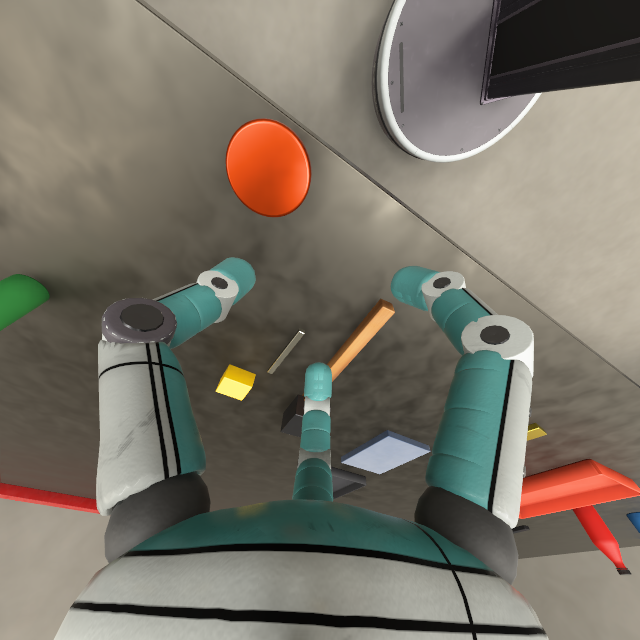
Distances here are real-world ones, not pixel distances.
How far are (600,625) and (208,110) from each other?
454.8cm

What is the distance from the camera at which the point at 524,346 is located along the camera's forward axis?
56 millimetres

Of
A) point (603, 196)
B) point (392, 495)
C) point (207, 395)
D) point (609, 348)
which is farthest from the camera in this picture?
point (609, 348)

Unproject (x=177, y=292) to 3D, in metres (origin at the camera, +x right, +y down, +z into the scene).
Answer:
(-0.043, -0.008, 0.073)

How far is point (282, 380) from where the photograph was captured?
1.781 feet

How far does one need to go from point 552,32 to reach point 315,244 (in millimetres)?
705

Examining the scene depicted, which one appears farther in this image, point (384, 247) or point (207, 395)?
point (207, 395)

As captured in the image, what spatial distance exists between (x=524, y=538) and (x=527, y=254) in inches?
63.13

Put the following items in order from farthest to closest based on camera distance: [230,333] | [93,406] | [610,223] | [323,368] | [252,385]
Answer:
[610,223] > [93,406] > [252,385] > [230,333] > [323,368]

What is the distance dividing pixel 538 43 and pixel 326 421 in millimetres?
915

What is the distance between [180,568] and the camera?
0.097 ft

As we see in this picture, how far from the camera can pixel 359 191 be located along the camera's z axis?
299 mm

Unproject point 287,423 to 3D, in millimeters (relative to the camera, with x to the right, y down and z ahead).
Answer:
(-72, 228, 541)

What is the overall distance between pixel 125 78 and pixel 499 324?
38.3cm

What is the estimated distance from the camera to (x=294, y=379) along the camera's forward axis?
53.9 centimetres

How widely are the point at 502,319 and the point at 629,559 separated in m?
4.24

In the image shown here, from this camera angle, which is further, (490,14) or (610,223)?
(610,223)

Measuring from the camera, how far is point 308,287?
0.39 metres

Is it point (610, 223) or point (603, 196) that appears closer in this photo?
point (603, 196)

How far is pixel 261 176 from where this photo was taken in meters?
0.26

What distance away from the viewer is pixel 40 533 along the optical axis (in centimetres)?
164.4

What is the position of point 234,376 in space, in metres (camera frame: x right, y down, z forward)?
(-0.174, 0.115, 0.499)

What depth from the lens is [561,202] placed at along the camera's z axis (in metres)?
1.15
